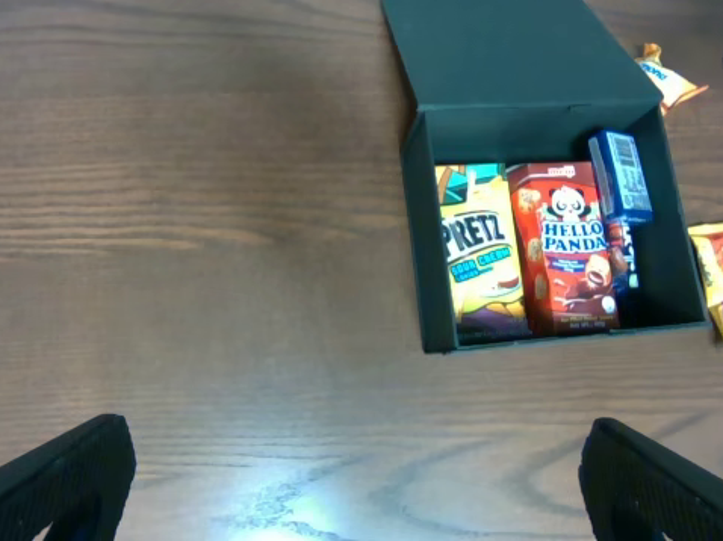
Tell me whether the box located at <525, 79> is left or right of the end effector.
right
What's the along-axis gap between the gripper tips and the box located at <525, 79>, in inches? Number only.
13.9
